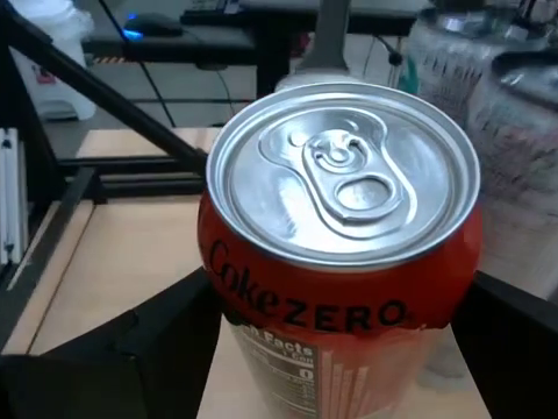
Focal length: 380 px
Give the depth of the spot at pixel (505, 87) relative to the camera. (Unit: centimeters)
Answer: About 11.6 centimeters.
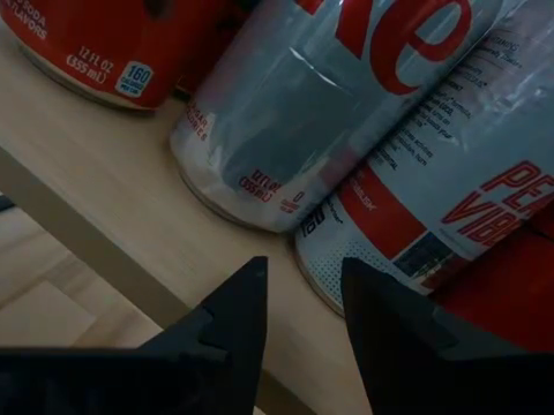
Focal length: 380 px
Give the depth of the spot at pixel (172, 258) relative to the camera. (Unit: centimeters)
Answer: About 10.2 centimeters.
